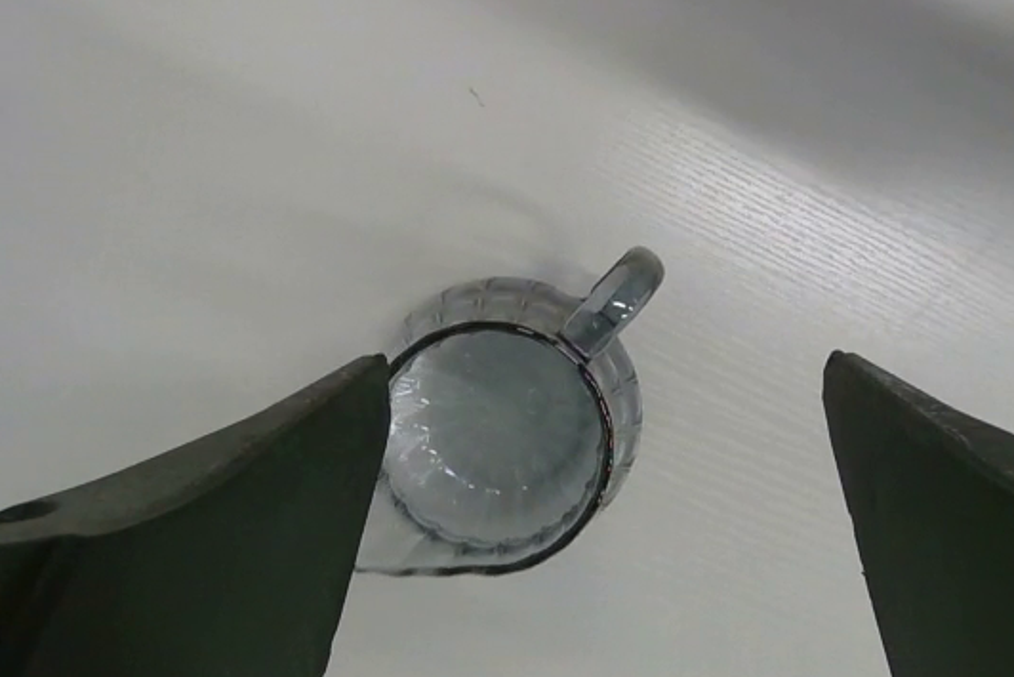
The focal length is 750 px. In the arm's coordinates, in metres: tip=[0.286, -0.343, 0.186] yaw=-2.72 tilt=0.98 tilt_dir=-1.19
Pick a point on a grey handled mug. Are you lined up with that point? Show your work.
Grey handled mug: at (517, 397)
Going straight down, the gripper lands at: (591, 362)
Gap right in the image: about -0.028 m
Gap up in the image: about -0.015 m
Image right, in the arm's axes = (cos(yaw), sin(yaw)) = (cos(-2.72), sin(-2.72)) = (-0.912, -0.409)
Image up, in the arm's axes = (-sin(yaw), cos(yaw)) = (0.409, -0.912)
Move = gap right * image right + gap up * image up = -0.028 * (-0.912, -0.409) + (-0.015) * (0.409, -0.912) = (0.019, 0.025) m
Target = tip + move = (0.286, -0.343) + (0.019, 0.025) = (0.305, -0.318) m
Length of the move = sqrt(0.019^2 + 0.025^2) = 0.031 m
Lined up (within 0.02 m)? 0.031 >= 0.02, so no
